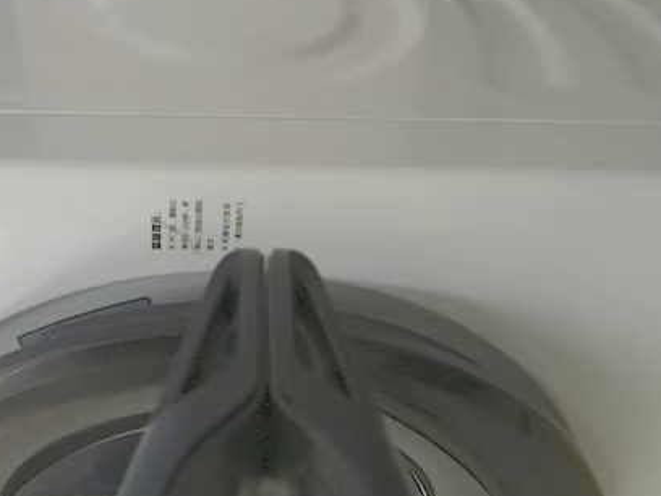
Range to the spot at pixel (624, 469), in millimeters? Approximately 512 mm
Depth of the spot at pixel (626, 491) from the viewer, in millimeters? Approximately 526 mm
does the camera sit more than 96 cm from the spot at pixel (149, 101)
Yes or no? No
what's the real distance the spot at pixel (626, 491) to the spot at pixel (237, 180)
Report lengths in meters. Approximately 0.327 m
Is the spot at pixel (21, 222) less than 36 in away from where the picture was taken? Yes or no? Yes
